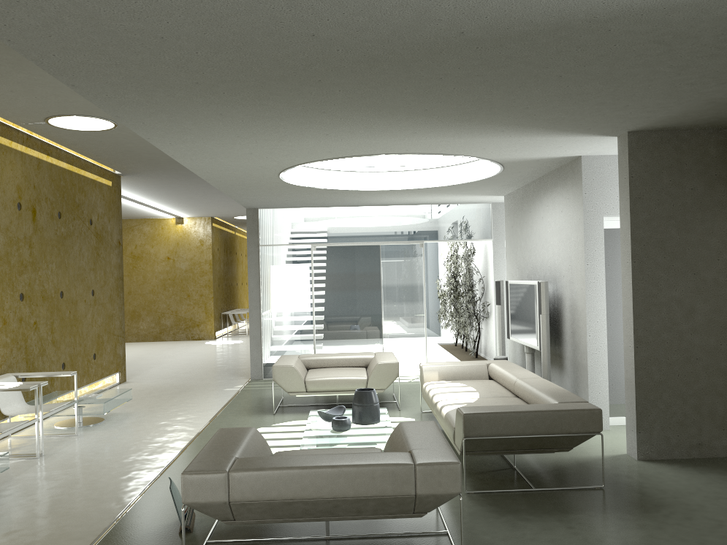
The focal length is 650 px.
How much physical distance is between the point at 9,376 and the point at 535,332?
557 centimetres

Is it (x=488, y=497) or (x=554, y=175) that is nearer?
(x=488, y=497)

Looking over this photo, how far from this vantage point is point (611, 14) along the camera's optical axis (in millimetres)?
2884

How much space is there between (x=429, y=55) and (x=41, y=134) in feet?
18.9

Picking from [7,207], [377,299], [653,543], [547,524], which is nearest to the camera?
[653,543]

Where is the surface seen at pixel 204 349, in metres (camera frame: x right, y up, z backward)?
(-3.67, -1.78, -14.95)

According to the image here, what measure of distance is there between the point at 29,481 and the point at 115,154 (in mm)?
4805

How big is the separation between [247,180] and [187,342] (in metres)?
10.2

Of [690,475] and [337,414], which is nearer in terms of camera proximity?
[690,475]

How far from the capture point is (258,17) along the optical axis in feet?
9.21

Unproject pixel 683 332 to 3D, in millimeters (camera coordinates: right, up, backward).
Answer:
(2632, -496, -5317)

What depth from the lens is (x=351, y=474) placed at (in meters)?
3.39

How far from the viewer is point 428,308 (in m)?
16.4

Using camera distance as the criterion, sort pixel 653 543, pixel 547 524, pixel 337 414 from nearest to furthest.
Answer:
1. pixel 653 543
2. pixel 547 524
3. pixel 337 414

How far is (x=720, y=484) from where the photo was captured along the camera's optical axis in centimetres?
464

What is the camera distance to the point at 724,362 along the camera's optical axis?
5.33m

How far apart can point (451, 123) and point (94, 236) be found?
20.8 ft

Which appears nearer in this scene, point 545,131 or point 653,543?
point 653,543

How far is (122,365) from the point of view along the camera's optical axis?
10.3 meters

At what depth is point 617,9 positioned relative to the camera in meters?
2.82

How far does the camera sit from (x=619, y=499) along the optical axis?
4407 mm

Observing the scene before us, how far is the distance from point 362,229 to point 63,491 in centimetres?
627

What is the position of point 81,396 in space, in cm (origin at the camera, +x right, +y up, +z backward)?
(-313, -138, -721)
